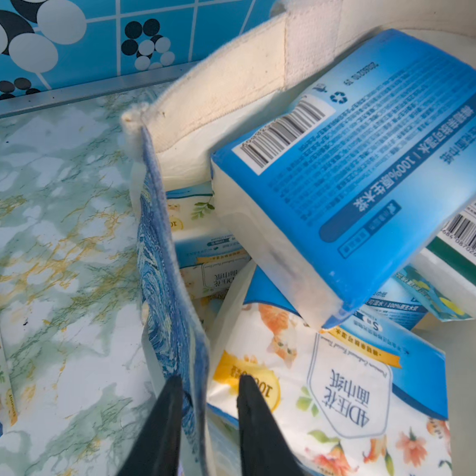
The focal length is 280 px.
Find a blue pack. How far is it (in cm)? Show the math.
Location: (341, 185)
Opposite edges: (306, 89), (436, 230)
Size in pixels = √((436 − 306)² + (230 − 89)²) = 192 px
True size ≈ 8.3 cm
Depth = focal length × true size / size in pixels = 280 × 8.3 / 192 = 12.1 cm
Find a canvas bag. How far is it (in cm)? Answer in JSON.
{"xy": [244, 83], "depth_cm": 12.4}
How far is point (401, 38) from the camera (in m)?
0.148
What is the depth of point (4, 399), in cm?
28.2
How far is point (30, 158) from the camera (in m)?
0.359
